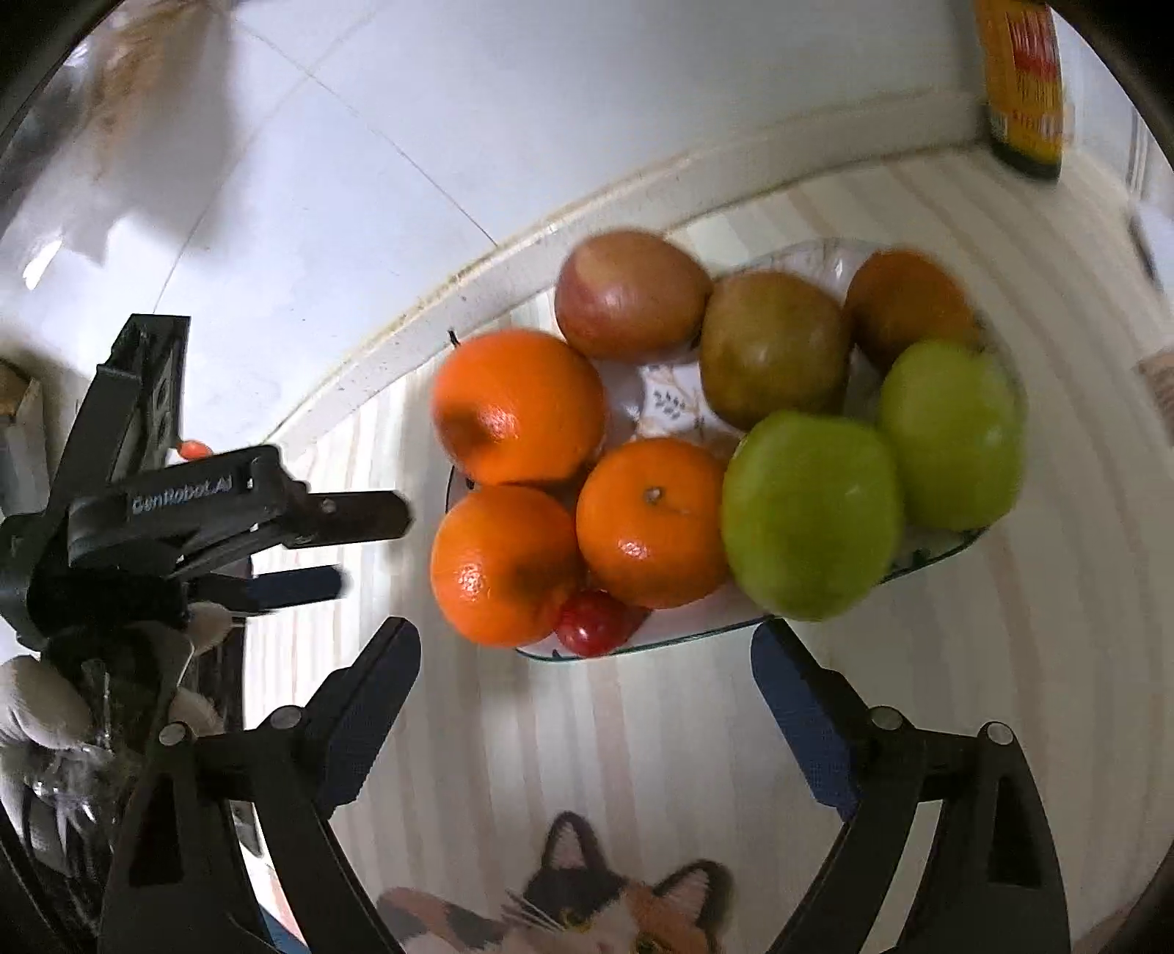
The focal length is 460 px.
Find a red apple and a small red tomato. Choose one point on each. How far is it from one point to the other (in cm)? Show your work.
Red apple: pixel (630, 293), depth: about 16.2 cm
Small red tomato: pixel (596, 624), depth: about 16.1 cm
Gap in the image plane: about 12.5 cm
Depth gap = 16.2 - 16.1 = 0.1 cm
Distance = sqrt(gap in the image plane^2 + depth gap^2) = sqrt(12.5^2 + 0.1^2) = 12.5 cm
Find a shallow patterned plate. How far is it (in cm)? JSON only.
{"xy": [946, 547], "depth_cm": 11.8}
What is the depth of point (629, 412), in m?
0.23
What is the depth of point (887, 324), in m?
0.13
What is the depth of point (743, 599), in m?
0.16
